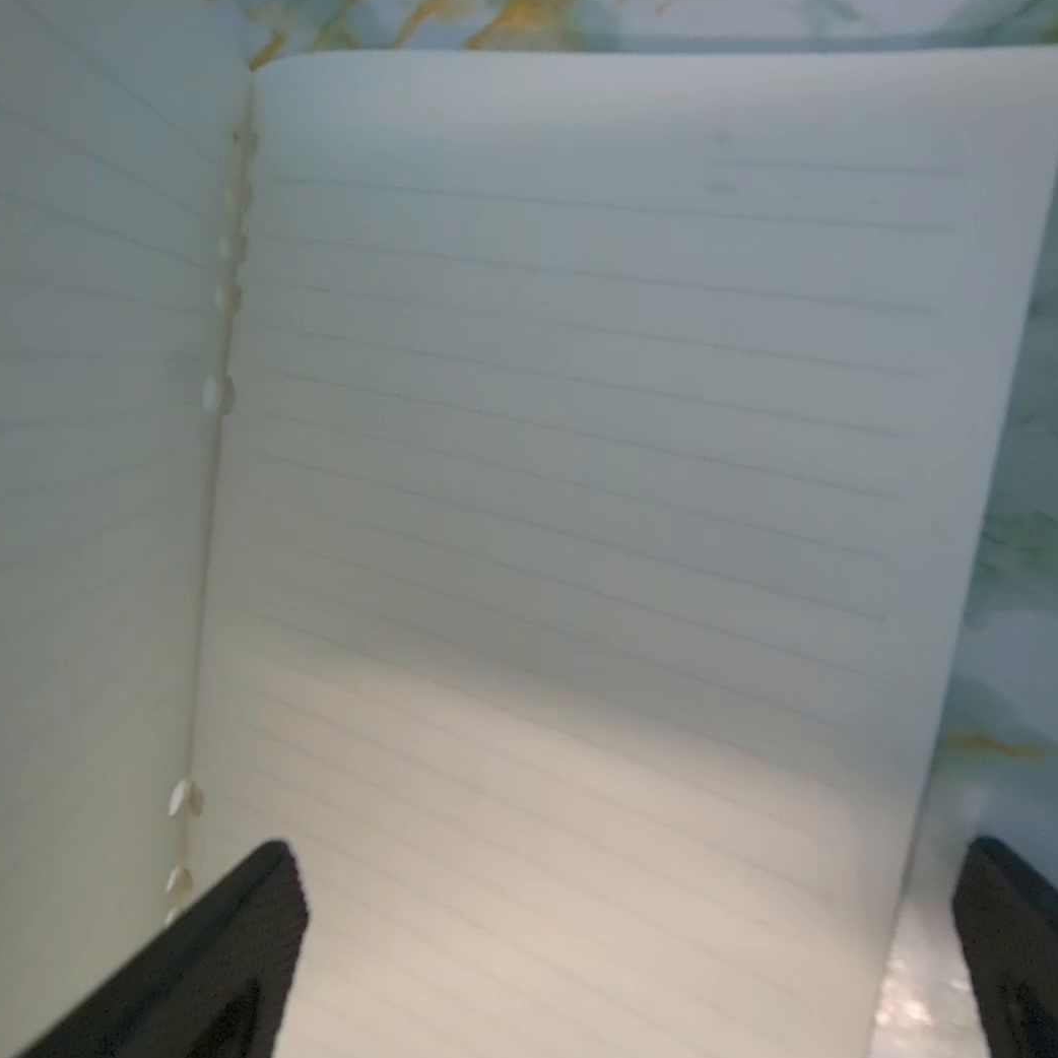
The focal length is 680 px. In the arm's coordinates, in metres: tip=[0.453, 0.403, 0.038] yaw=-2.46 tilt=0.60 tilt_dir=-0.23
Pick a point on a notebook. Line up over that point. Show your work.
Notebook: at (360, 447)
Where the gripper would land: (650, 817)
Gap right in the image ≈ -0.060 m
Gap up in the image ≈ 0.059 m
Image right, in the arm's axes = (cos(yaw), sin(yaw)) = (cos(-2.46), sin(-2.46)) = (-0.777, -0.630)
Image up, in the arm's axes = (-sin(yaw), cos(yaw)) = (0.630, -0.777)
Move = gap right × image right + gap up × image up = -0.060 × (-0.777, -0.630) + 0.059 × (0.630, -0.777) = (0.084, -0.008) m
Goal = tip + move = (0.453, 0.403) + (0.084, -0.008) = (0.537, 0.395) m
Distance to move = √(0.084² + (-0.008)²) = 0.084 m
Lined up already (within 0.02 m)? 0.084 ≥ 0.02, so no
